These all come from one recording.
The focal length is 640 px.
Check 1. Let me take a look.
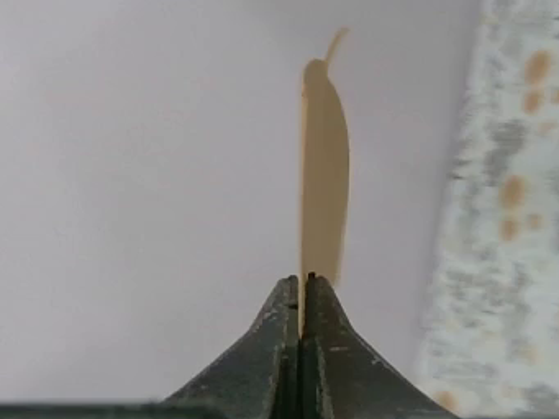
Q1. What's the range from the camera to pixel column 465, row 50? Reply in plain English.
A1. 0.838 metres from the camera.

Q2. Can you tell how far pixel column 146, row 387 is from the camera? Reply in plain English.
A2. Somewhere near 0.675 metres.

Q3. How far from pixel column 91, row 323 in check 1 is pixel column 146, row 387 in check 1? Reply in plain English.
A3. I'd say 0.090 metres.

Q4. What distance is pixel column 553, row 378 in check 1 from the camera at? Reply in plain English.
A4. Looks like 0.603 metres.

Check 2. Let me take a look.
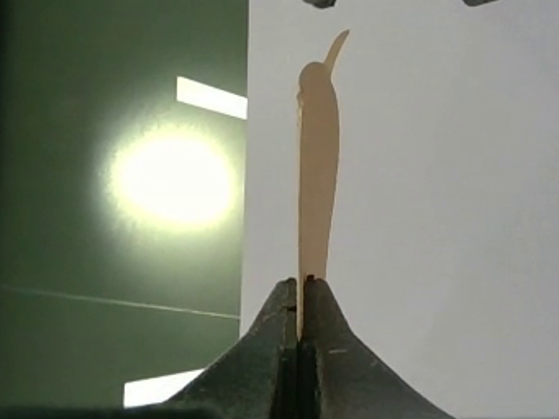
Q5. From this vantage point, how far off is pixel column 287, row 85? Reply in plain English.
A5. 0.845 metres, roughly.

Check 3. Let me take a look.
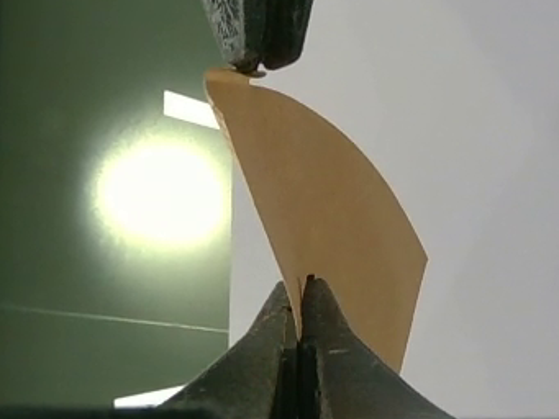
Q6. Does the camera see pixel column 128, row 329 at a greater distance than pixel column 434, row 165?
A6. Yes.

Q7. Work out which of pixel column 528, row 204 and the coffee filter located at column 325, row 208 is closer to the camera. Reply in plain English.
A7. Closer: the coffee filter located at column 325, row 208

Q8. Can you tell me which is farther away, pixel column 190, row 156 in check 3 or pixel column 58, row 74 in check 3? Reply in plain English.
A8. My answer is pixel column 58, row 74 in check 3.

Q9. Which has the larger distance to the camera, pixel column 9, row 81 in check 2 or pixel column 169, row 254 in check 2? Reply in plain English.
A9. The farther one is pixel column 9, row 81 in check 2.

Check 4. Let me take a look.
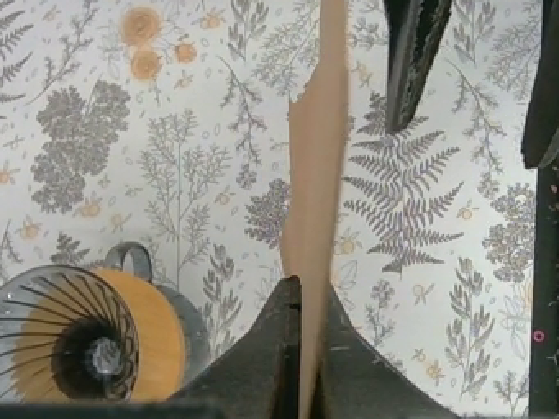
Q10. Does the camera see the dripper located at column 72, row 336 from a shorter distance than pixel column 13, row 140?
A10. Yes.

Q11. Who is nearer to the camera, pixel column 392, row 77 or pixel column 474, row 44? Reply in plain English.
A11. Pixel column 392, row 77 is the nearer one.

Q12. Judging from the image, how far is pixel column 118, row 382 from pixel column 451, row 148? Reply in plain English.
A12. Just about 0.316 metres.

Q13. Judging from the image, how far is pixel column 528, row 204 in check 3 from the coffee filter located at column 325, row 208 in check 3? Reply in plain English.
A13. They're about 0.569 metres apart.

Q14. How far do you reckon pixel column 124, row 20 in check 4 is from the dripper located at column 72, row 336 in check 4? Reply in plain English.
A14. My estimate is 0.317 metres.

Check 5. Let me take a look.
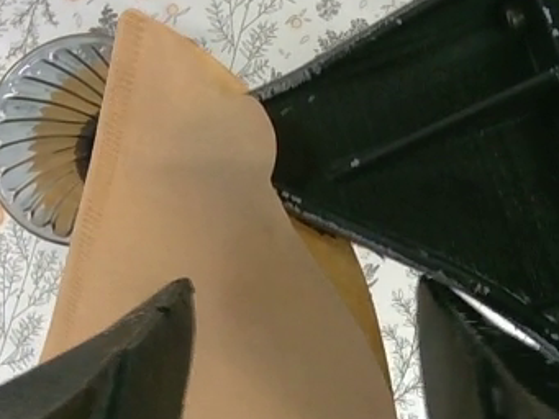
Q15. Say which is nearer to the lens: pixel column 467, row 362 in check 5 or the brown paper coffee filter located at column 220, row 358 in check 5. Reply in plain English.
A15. Pixel column 467, row 362 in check 5.

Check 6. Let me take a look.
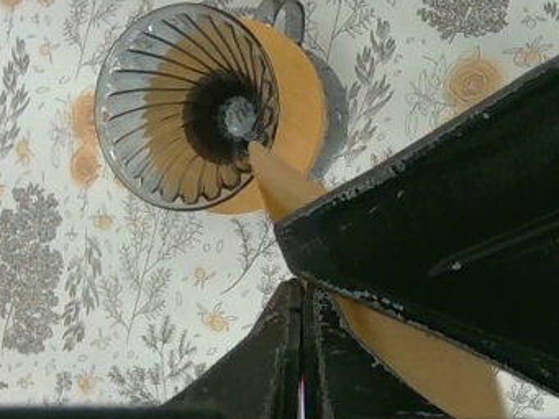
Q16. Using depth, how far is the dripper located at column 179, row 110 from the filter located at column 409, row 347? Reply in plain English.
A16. approx 0.288 metres

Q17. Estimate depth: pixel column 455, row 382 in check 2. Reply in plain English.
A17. It's roughly 0.706 metres from the lens.

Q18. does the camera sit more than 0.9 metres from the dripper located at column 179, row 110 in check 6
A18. No.

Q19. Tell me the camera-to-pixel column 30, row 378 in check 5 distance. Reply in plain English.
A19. Depth: 0.090 metres.

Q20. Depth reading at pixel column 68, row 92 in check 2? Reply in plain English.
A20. That's 2.018 metres.

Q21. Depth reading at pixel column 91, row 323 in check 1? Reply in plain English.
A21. Looks like 0.654 metres.

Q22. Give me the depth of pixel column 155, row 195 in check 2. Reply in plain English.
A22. It's about 1.824 metres away.

